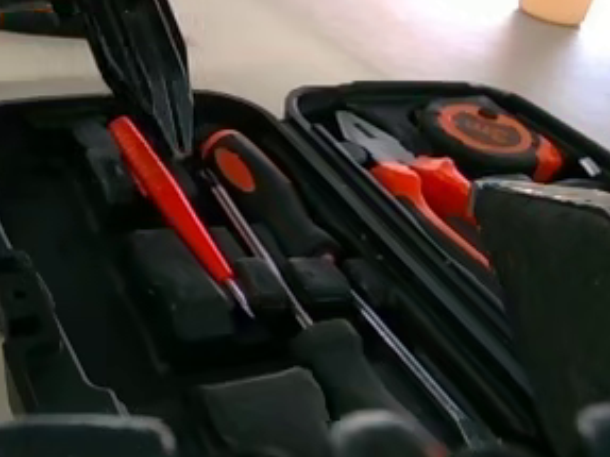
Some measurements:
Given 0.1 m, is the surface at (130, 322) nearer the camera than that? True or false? False.
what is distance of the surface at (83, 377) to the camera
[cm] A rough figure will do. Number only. 22
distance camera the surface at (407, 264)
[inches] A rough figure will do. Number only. 11
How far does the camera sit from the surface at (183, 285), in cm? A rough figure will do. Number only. 26
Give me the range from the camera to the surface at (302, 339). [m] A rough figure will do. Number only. 0.25
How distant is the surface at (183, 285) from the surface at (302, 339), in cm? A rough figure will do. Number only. 4
